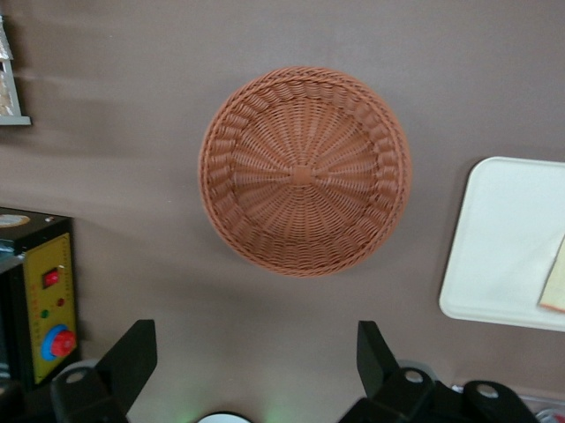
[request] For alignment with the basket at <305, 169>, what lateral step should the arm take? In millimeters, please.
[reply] Right: 44 mm
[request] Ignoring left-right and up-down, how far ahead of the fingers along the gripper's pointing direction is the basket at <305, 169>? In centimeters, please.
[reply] About 36.2 cm
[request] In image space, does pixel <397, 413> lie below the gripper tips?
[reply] Yes
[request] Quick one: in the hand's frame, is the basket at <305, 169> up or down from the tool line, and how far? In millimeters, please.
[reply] Up: 63 mm
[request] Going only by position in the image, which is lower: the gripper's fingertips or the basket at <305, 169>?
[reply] The gripper's fingertips
